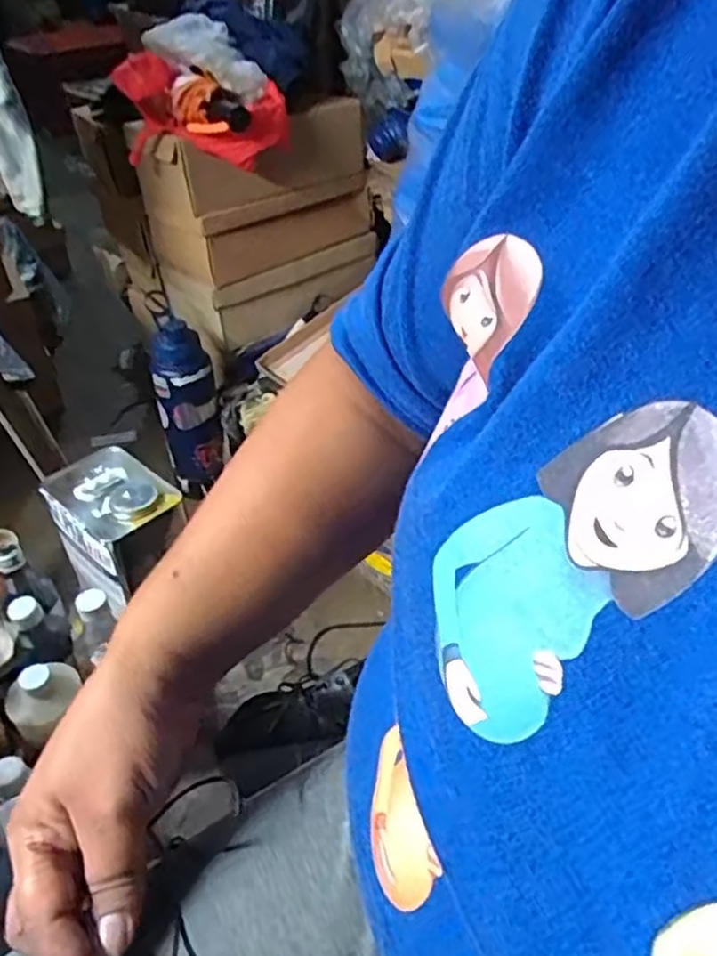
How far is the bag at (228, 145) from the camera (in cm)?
96.4
